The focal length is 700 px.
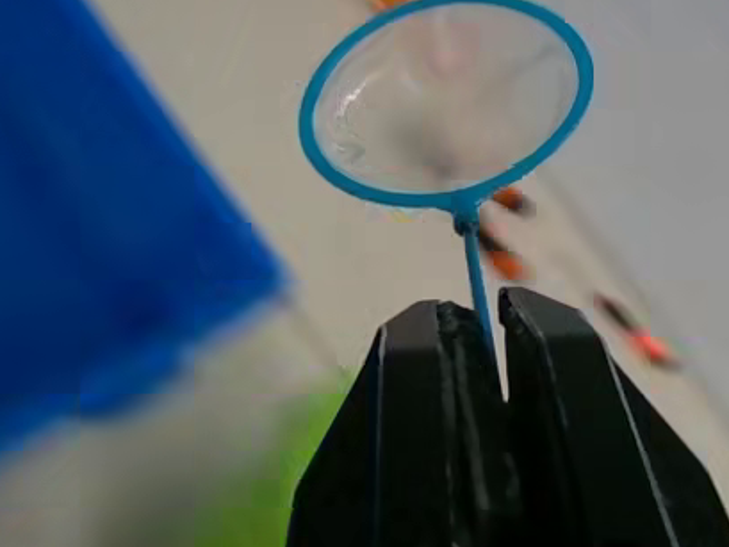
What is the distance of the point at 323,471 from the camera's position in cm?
6.6

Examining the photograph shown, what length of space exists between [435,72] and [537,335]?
0.13m

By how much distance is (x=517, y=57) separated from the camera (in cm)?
17.6

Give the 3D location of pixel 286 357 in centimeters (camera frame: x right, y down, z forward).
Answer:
(-3.7, 4.0, 34.3)

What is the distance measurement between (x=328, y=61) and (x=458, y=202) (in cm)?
6.1

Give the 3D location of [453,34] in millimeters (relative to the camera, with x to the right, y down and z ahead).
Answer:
(24, -65, 186)

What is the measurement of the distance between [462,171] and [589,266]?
56.9 cm

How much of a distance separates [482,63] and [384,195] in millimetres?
46

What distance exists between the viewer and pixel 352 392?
0.07 metres

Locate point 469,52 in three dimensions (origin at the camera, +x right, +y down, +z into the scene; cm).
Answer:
(2.8, -5.9, 18.2)

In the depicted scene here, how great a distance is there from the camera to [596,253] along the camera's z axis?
709 millimetres

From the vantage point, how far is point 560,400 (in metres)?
0.07

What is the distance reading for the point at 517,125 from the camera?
167 mm

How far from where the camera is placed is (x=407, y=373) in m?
0.07

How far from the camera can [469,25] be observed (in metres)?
0.18

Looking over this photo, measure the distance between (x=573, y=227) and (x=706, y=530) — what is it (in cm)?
68.0

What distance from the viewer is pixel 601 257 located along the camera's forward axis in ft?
2.33
